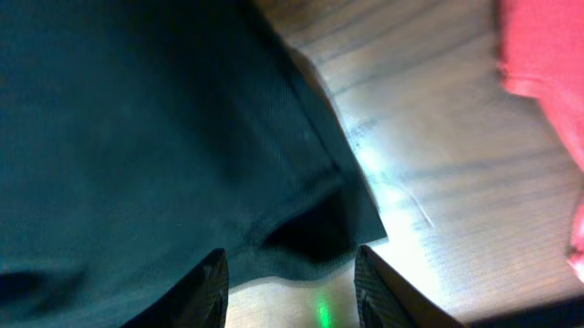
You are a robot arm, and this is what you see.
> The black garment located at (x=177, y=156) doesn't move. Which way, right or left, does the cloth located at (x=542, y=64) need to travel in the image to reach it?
left
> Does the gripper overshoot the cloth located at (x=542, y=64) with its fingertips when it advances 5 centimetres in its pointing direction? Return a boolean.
true
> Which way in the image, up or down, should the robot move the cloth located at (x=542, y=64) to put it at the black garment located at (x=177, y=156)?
down
